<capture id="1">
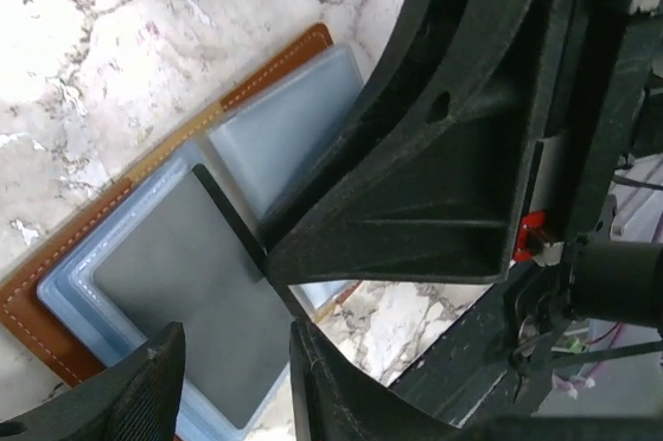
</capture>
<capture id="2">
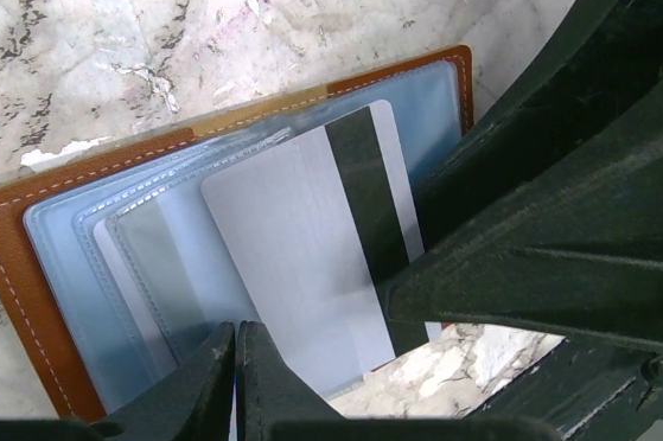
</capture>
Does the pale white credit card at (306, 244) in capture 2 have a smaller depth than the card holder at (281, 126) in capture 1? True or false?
True.
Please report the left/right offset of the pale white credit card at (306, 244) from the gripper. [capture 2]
0.020m to the right.
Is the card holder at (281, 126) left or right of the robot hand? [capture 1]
Right.
